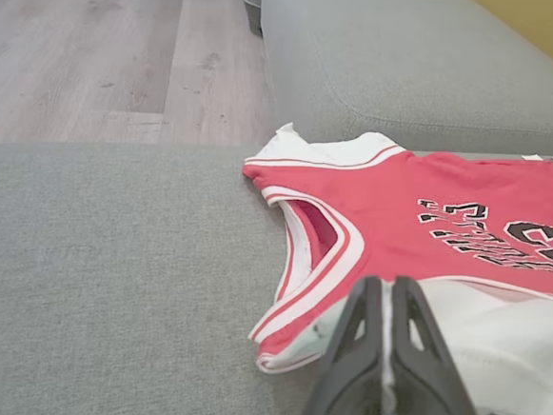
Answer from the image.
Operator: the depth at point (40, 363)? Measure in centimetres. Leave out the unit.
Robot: 26.8
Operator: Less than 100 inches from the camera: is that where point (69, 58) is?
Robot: Yep
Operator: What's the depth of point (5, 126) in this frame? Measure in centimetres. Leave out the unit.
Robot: 117.6
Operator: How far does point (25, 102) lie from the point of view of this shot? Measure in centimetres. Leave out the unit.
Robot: 126.7
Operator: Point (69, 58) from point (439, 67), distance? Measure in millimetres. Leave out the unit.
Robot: 1134
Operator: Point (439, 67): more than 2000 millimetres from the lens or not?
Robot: Nope
